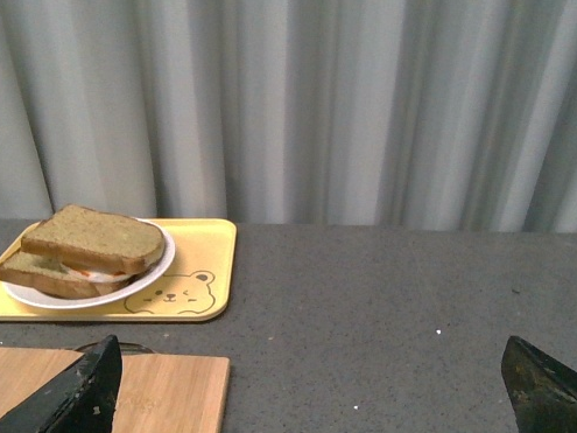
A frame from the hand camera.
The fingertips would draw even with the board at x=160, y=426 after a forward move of 175 mm.
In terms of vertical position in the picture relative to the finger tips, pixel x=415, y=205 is further up.
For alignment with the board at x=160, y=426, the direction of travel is left.
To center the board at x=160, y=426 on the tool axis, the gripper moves 93 mm left and 247 mm down.
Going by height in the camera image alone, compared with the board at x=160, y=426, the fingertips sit higher.
